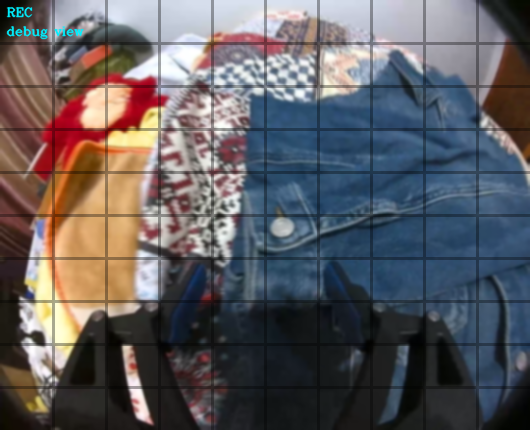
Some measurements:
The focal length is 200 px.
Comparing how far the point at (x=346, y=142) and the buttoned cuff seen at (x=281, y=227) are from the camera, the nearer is the buttoned cuff seen at (x=281, y=227).
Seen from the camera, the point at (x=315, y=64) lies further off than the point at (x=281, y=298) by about 127mm.
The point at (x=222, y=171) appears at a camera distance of 217mm.
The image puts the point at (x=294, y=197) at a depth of 168mm.
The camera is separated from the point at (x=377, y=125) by 177mm.
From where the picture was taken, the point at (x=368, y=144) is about 172mm away.
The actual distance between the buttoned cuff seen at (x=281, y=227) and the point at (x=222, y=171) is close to 106mm.
